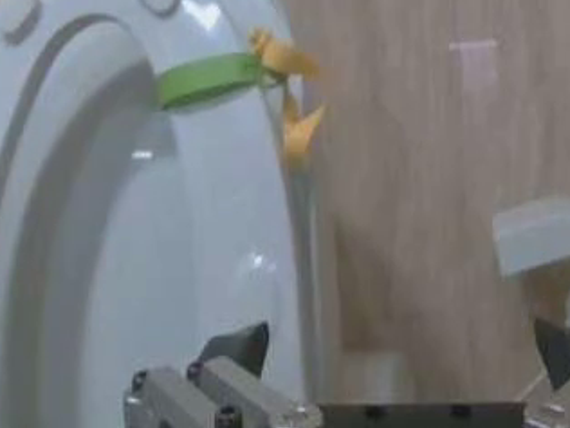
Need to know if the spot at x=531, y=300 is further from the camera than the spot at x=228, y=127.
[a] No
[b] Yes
[b] Yes
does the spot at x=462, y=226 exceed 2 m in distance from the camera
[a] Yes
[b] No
[b] No
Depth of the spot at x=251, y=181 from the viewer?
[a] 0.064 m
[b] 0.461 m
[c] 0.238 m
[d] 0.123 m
[b] 0.461 m
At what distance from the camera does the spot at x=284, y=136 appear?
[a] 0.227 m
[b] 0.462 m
[b] 0.462 m
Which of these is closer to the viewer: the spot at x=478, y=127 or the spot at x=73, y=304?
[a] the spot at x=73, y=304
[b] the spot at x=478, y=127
[a] the spot at x=73, y=304
